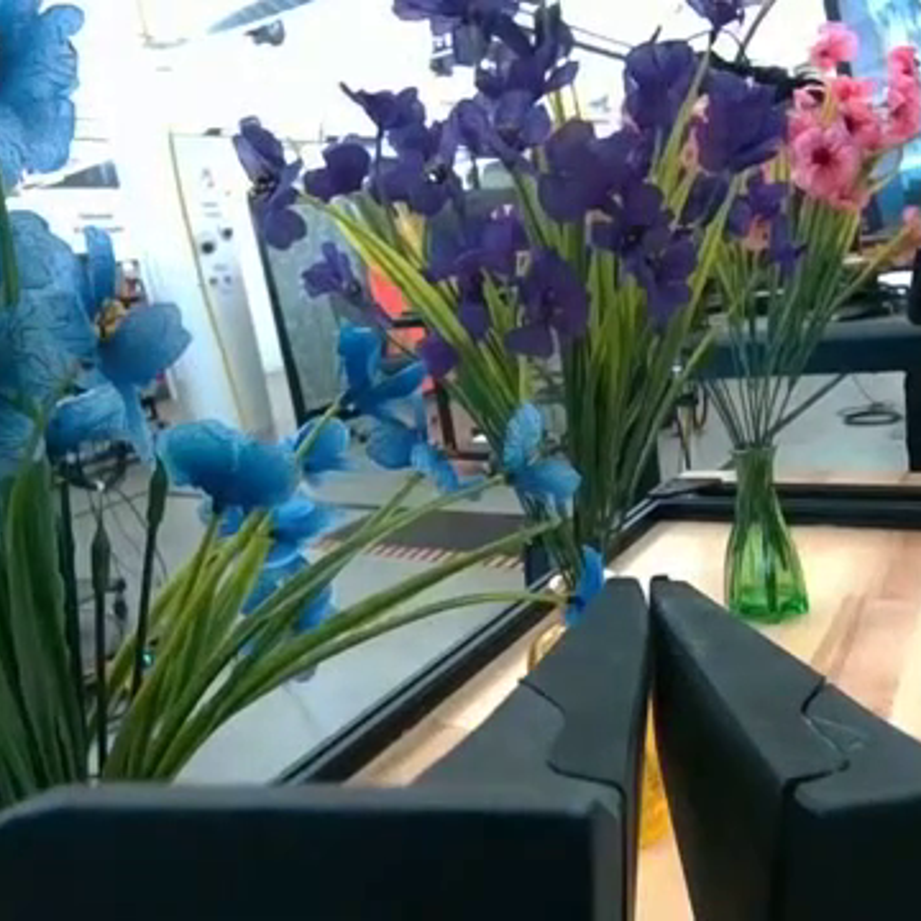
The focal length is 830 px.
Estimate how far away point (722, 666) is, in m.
0.08
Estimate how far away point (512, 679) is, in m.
0.57
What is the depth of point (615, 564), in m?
0.76
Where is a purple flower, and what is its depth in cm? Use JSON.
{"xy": [551, 285], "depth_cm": 24.7}
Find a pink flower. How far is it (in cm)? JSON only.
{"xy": [825, 149], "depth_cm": 46.7}
